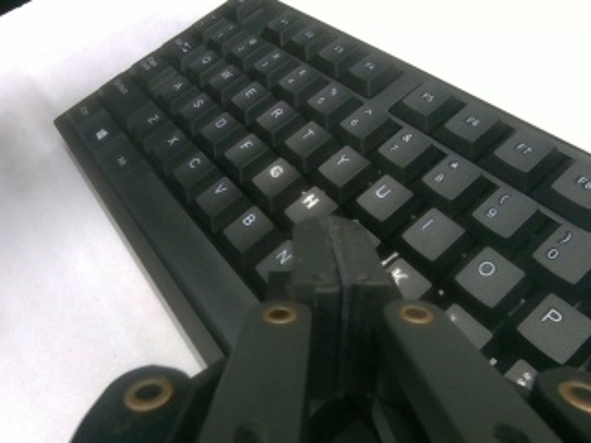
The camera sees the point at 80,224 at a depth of 0.176 m.
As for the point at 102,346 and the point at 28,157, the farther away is the point at 28,157.
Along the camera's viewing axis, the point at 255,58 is 0.183 m out.
